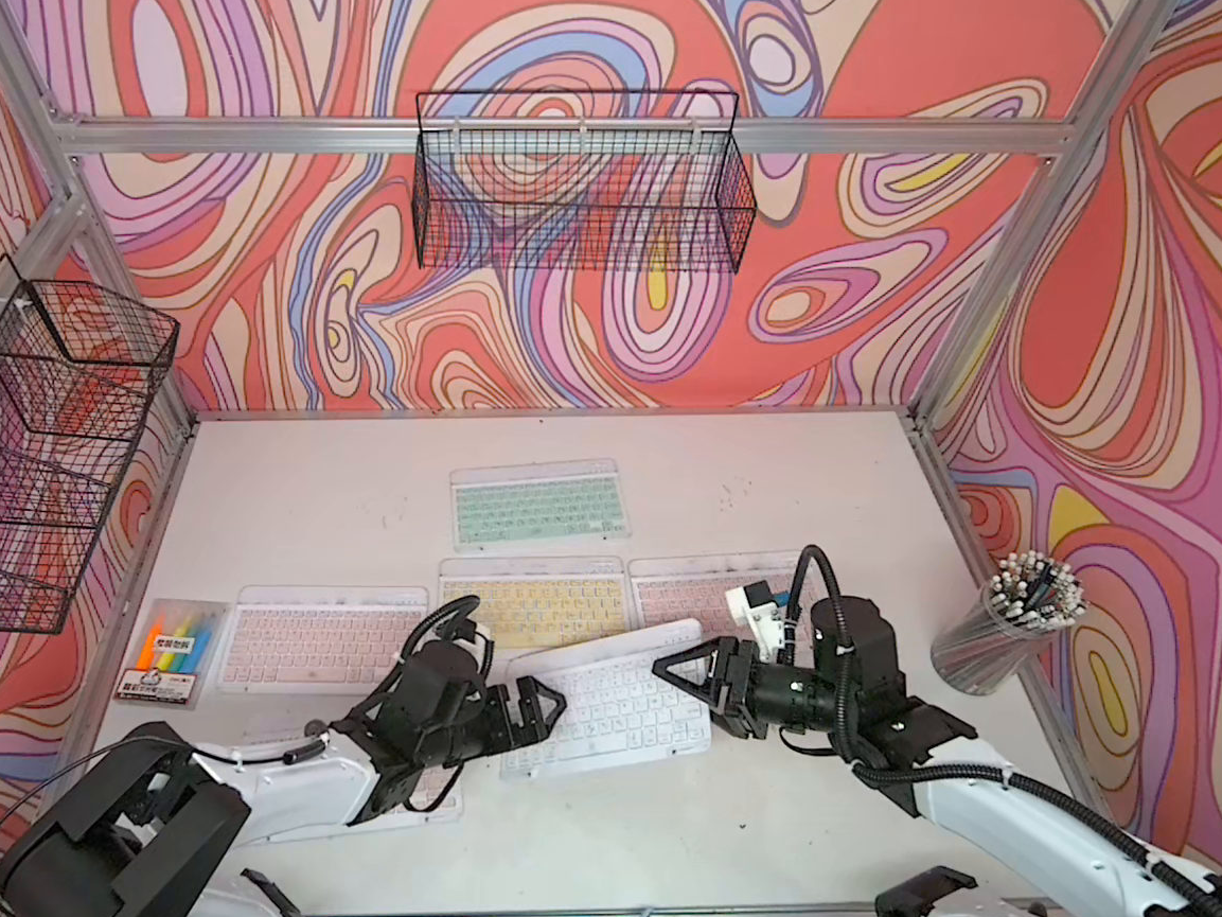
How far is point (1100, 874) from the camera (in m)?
0.47
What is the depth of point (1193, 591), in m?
0.77
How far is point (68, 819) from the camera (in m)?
0.46
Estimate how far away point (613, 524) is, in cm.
109.1
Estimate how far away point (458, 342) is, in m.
1.17
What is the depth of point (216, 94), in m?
0.89
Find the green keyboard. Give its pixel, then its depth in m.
(511, 504), 1.117 m
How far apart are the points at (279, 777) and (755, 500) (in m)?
0.80
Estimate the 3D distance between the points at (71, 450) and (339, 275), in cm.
40.9
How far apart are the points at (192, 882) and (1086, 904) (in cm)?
53.9
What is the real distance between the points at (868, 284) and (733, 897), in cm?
81.3
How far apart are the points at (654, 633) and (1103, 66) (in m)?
0.79
